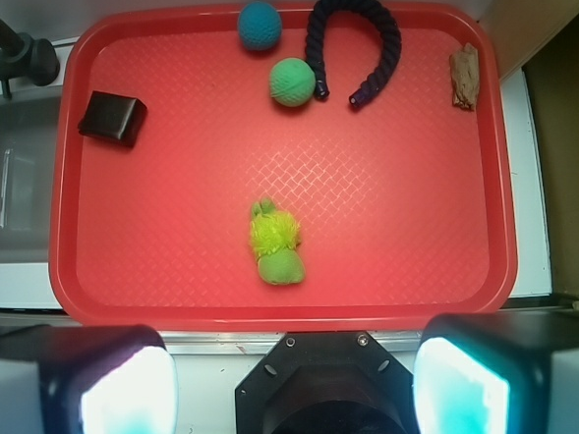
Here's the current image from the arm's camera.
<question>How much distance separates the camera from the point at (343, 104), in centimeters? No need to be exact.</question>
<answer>31 cm.</answer>
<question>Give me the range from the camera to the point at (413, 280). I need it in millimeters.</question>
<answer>283 mm.</answer>
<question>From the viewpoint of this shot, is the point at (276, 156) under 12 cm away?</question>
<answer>Nope.</answer>
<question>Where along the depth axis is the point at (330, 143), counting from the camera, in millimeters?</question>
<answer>300 mm.</answer>
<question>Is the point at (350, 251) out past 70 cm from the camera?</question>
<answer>Nope.</answer>
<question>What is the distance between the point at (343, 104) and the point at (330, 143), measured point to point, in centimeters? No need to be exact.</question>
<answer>4 cm.</answer>
